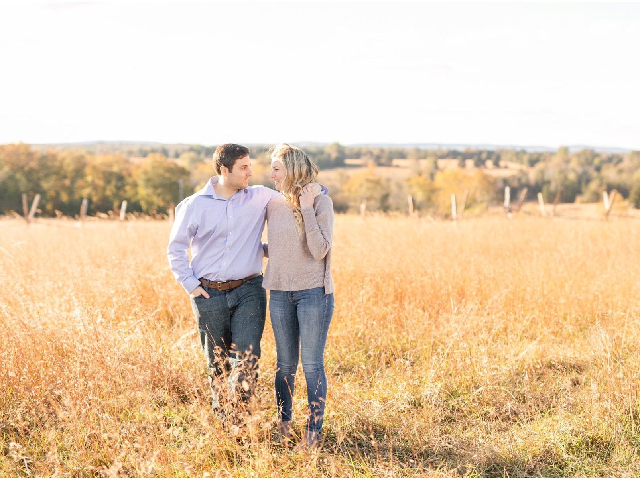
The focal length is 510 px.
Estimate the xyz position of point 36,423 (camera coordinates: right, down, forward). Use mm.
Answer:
(-1942, 1253, 3472)

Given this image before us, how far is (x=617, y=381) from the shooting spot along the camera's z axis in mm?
3807

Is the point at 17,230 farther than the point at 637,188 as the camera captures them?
No

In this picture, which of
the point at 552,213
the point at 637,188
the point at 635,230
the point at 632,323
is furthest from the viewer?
the point at 637,188

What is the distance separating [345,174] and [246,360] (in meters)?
69.2

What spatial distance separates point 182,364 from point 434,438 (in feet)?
6.99

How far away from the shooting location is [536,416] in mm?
3665

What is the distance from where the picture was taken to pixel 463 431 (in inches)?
139

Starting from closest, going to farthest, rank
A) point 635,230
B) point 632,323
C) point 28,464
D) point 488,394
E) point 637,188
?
point 28,464
point 488,394
point 632,323
point 635,230
point 637,188

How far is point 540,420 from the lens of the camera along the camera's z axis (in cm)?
363

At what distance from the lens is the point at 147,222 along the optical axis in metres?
13.3

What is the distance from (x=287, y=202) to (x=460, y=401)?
2104 mm

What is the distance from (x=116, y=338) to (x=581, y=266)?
6690 millimetres

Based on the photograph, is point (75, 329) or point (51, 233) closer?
point (75, 329)

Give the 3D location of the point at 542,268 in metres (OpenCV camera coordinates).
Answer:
(3.13, 0.41, 7.11)

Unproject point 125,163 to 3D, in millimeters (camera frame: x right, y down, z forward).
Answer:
(-26227, -10324, 68216)

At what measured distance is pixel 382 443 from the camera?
11.0ft

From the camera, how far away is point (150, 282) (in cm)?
593

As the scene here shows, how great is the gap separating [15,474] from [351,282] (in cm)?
376

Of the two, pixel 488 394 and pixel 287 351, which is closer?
pixel 287 351

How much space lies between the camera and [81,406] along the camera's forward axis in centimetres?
328

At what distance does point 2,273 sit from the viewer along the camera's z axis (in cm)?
583

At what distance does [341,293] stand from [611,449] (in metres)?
3.04
